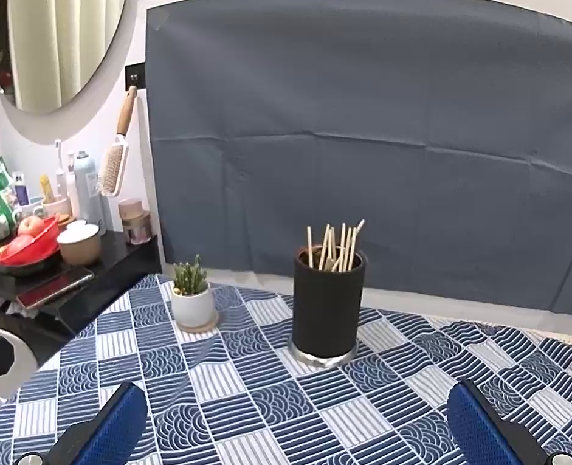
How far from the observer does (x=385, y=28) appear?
0.593 metres

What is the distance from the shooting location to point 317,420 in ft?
1.479

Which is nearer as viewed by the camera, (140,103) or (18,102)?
(140,103)

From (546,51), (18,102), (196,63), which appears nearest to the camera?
(546,51)

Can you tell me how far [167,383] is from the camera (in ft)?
1.679

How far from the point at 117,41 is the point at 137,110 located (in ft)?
0.618

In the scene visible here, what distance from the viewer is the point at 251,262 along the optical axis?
83.8 centimetres

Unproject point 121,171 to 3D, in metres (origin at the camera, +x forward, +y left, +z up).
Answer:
(0.736, 0.348, 0.137)

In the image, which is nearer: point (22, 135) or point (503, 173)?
point (503, 173)

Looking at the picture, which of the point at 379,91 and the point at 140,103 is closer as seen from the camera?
the point at 379,91

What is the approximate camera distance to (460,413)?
97 millimetres

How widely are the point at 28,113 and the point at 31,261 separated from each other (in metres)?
0.509

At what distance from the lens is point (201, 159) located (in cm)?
78.6

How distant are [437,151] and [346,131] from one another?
0.573 feet

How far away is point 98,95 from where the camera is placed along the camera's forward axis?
31.38 inches

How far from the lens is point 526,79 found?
543 mm

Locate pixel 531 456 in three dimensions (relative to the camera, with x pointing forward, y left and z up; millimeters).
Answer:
(63, -59, -51)

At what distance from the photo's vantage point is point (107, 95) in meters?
0.792

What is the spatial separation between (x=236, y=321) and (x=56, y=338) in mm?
402

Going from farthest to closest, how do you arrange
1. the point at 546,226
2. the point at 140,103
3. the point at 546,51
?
the point at 140,103, the point at 546,226, the point at 546,51

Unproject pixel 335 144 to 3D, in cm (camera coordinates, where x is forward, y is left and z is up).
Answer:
(69.5, -9.3, 16.8)

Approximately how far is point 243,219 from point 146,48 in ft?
1.502

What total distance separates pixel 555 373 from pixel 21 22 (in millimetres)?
1551
